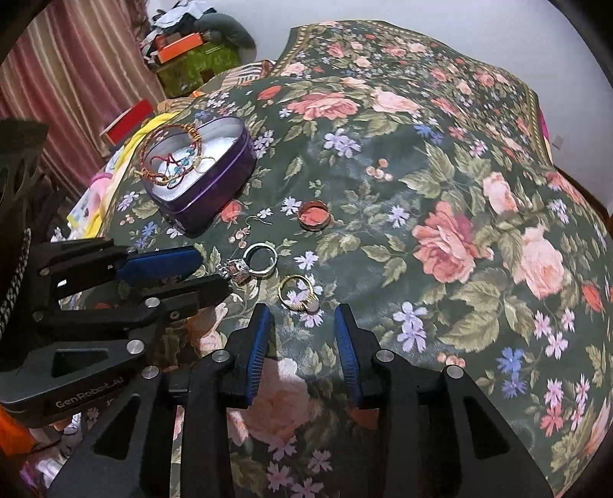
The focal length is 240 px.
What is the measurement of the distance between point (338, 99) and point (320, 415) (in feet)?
0.795

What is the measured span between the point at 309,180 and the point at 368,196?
0.143ft

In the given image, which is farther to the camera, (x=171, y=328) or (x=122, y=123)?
(x=122, y=123)

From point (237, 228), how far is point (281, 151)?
0.242ft

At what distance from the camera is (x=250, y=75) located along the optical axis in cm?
77.7

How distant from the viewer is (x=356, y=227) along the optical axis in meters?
0.149

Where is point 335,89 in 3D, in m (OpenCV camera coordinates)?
(0.037, -0.168, 0.198)

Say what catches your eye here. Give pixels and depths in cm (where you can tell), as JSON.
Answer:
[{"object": "gold ring", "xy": [297, 293]}, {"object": "floral bedspread", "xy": [441, 184], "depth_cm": 14.0}]

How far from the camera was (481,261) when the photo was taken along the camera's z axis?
11.2 centimetres

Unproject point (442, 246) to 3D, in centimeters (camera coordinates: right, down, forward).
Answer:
(9.1, -0.4, 13.0)

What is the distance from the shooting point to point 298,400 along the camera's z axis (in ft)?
0.333

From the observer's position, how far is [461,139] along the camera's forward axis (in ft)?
0.464

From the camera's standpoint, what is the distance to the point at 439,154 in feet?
0.471

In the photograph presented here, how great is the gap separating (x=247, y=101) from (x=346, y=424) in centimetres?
31.3

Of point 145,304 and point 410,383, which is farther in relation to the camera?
point 145,304

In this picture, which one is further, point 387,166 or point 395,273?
point 387,166

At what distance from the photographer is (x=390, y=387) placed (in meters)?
0.060

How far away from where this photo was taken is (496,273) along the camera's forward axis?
102 mm
